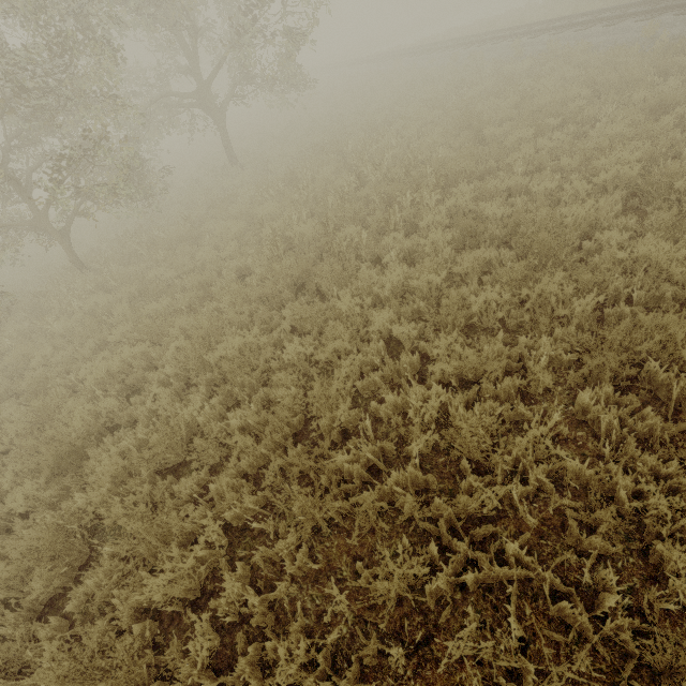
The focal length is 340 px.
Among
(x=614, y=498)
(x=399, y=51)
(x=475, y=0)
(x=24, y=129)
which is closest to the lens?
(x=614, y=498)

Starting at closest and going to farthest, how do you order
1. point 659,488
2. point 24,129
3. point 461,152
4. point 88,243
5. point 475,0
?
1. point 659,488
2. point 461,152
3. point 24,129
4. point 88,243
5. point 475,0

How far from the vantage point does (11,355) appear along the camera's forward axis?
25.8 ft

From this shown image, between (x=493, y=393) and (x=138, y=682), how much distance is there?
169 inches

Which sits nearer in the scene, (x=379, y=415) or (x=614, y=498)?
(x=614, y=498)

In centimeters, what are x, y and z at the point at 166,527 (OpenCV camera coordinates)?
(-196, 205, 380)

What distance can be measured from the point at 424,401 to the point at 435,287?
2328 millimetres

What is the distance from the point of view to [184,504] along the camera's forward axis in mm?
4285

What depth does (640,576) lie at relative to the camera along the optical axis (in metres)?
2.67

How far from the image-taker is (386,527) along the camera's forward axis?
121 inches

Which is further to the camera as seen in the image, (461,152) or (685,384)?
(461,152)

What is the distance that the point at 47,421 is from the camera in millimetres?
6059

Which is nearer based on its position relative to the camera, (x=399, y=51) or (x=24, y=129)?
(x=24, y=129)

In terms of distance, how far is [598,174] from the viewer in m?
6.41

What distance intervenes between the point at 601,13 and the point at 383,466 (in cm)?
2112

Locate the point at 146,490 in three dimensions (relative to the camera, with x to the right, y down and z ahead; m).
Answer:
(-2.39, 1.79, 4.16)

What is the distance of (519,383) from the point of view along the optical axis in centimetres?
387

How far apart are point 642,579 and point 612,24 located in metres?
18.3

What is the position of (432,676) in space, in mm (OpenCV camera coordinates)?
(683, 2550, 2619)

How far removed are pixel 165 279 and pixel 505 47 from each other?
18928 millimetres

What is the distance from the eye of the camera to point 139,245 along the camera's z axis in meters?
10.7

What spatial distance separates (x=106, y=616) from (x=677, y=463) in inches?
214

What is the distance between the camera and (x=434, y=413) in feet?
12.3
